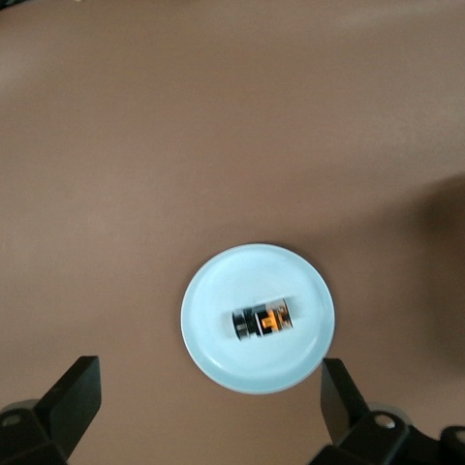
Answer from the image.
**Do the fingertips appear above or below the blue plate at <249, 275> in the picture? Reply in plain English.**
In the picture, the fingertips are below the blue plate at <249, 275>.

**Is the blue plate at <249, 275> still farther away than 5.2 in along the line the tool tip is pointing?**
yes

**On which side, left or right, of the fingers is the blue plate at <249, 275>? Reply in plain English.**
Relative to my fingers, the blue plate at <249, 275> is on my right.

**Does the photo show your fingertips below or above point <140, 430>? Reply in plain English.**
In the photo, the fingertips are above point <140, 430>.

